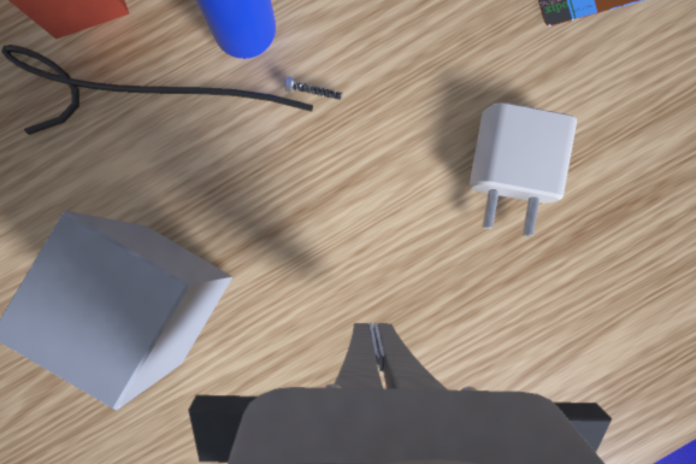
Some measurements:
relative position of the cylinder wrt fingertips in gripper coords

Left by 5.5 cm / up by 12.2 cm / forward by 3.6 cm

What lateral correction lines the TCP up with the plug?

Right by 6.6 cm

What's the sideways correction so the jaws line up with the bolt?

Left by 2.8 cm

Compute the lateral displacement of the block @ [110, 306] from the center of the fingertips.

Left by 9.0 cm

How far apart are the fingertips and the spot at pixel [432, 342]?

3.9 cm

Fingertips: closer than 6 cm to the spot at pixel [214, 16]?

No

How far off is the spot at pixel [660, 110] from the fingertips in each gripper direction?

Right by 14.2 cm / up by 8.8 cm / forward by 5.8 cm

Still short of the plug after the jaws advance 2 cm straight ahead?

Yes

